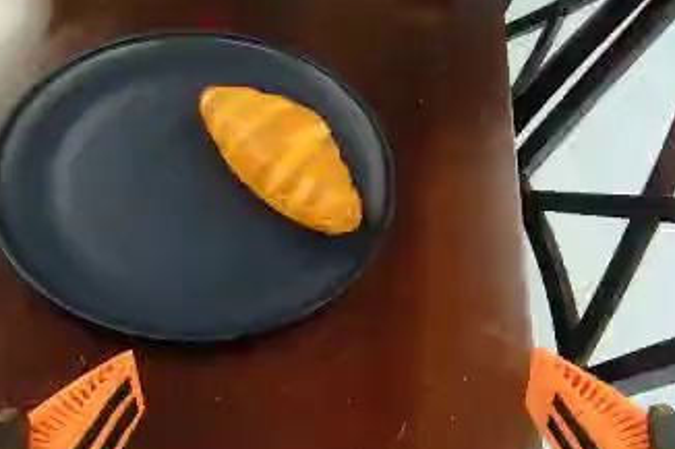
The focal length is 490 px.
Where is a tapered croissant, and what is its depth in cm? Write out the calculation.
Pixel: (284, 158)
Edges: (219, 88), (357, 225)
Span in pixels = sqrt((357 - 219)^2 + (225 - 88)^2) = 194 px
True span: about 13.2 cm
Depth = focal length * true span / span in pixels = 490 * 13.2 / 194 = 33.3 cm
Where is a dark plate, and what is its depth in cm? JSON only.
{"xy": [119, 195], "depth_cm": 31.8}
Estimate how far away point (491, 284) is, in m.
0.334
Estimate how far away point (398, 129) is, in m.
0.393
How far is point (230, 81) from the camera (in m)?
0.379
